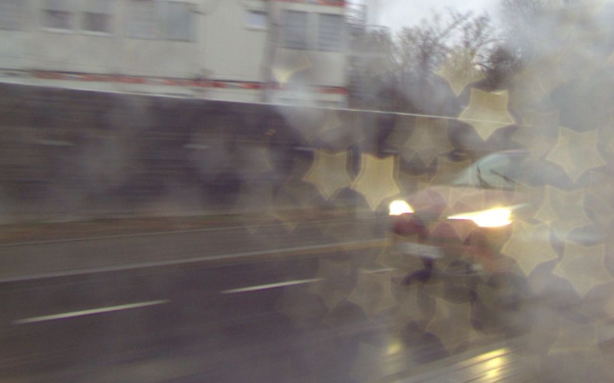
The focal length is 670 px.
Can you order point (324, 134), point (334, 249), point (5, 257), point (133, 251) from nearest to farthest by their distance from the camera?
point (5, 257) → point (133, 251) → point (334, 249) → point (324, 134)

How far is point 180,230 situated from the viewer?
10.2 meters

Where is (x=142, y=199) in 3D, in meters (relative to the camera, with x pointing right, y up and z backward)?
(-2.79, -0.13, -11.50)

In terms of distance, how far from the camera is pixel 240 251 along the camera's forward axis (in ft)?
29.0

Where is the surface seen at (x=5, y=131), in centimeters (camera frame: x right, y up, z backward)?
(-447, 86, -1003)

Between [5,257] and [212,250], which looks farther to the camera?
[212,250]

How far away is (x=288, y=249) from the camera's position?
9.29m

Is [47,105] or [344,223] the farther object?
[344,223]

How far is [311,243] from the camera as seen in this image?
9824 millimetres

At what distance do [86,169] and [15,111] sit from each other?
1.40 meters

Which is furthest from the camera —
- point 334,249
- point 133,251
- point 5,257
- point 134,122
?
point 134,122

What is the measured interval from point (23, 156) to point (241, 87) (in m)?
11.7

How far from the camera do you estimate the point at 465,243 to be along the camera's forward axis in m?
6.72

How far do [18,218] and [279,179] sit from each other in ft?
15.9

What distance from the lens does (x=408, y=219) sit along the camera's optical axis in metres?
7.29

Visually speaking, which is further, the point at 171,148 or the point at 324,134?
the point at 324,134

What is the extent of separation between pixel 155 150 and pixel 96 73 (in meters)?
10.1

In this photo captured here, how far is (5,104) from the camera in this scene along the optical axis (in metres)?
9.98

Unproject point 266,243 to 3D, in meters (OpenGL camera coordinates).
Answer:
(-0.57, -0.70, -9.57)

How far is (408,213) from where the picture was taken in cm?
734

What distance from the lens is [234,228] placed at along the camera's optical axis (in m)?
10.7

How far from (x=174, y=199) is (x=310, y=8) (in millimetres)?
11697

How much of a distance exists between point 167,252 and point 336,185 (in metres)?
6.04
